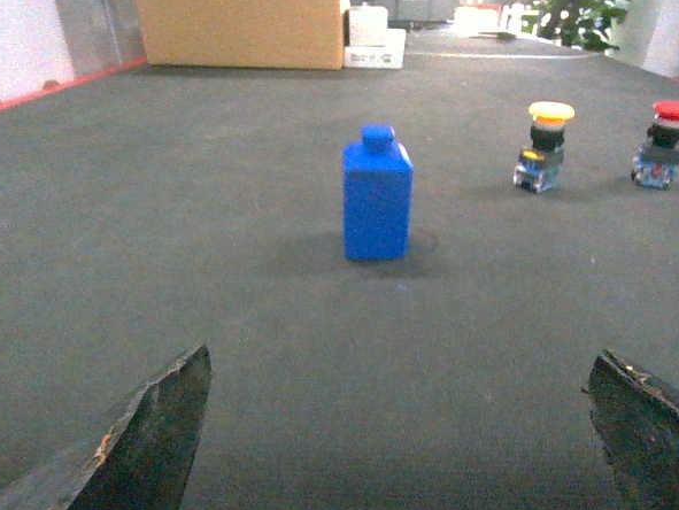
pixel <147, 403> range from camera:
0.078 meters
true distance pixel <445, 330> to pixel <147, 403>:
0.224 meters
farther from camera (pixel <532, 388> vs pixel <184, 223>):
pixel <184, 223>
pixel <148, 208> distance from viewpoint:
0.435 meters
